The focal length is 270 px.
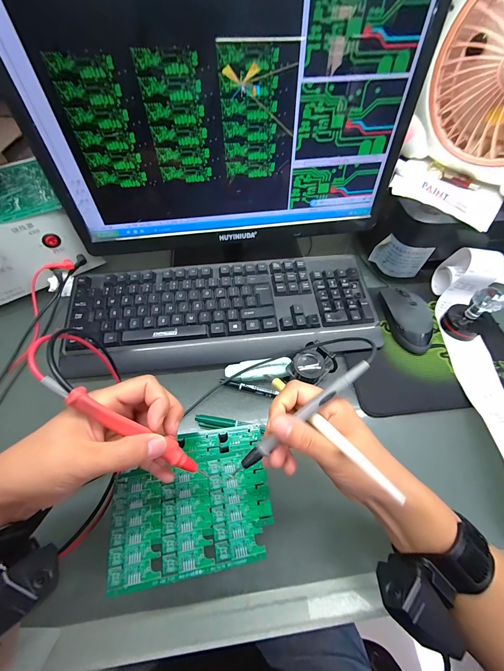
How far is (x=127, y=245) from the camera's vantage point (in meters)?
0.41

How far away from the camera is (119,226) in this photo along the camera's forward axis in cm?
38.0

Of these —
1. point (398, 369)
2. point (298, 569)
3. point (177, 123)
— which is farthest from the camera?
point (398, 369)

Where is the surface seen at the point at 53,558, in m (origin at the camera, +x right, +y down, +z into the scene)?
(-0.145, 0.162, 0.198)

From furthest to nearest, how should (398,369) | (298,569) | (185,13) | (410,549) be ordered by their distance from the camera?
(185,13), (398,369), (298,569), (410,549)

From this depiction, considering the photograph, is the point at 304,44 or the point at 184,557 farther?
the point at 304,44

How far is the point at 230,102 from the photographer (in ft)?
0.96

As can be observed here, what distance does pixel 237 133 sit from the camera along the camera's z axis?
316 millimetres

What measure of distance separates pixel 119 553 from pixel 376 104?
524mm

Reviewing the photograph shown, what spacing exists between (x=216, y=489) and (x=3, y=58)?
1.448 feet

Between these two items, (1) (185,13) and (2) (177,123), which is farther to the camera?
(1) (185,13)

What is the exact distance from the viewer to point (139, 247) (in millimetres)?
425

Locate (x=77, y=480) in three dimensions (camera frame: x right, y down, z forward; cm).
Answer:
(-11.5, 9.6, 18.0)

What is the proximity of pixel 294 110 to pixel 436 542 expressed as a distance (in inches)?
17.12

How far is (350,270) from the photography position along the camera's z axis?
0.42m

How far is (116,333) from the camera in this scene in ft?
1.20

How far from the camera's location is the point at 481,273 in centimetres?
38.5

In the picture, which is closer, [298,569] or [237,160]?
[298,569]

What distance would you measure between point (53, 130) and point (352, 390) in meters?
0.46

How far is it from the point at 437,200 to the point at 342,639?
634 mm

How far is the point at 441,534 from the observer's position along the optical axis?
209mm

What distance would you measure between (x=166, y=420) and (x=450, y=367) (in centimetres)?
38.1

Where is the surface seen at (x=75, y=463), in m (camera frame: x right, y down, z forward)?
(-0.114, 0.082, 0.175)
